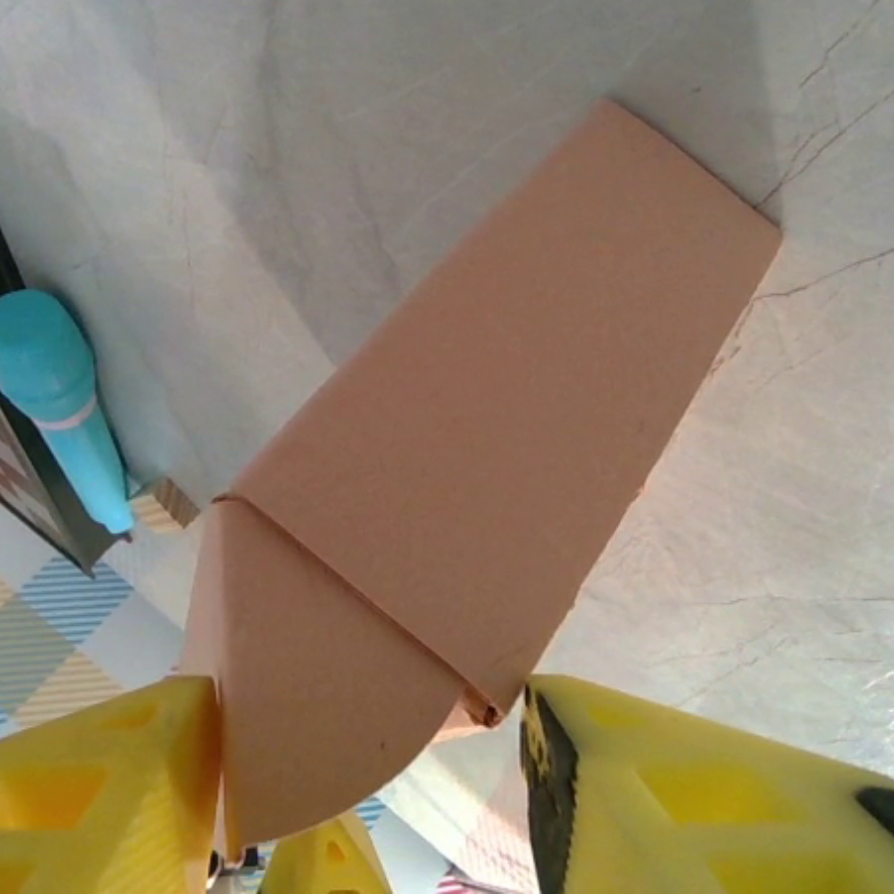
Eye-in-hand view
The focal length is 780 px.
alignment offset from the tool axis to the paper box at (x=399, y=556): 0 cm to the right, 2 cm up
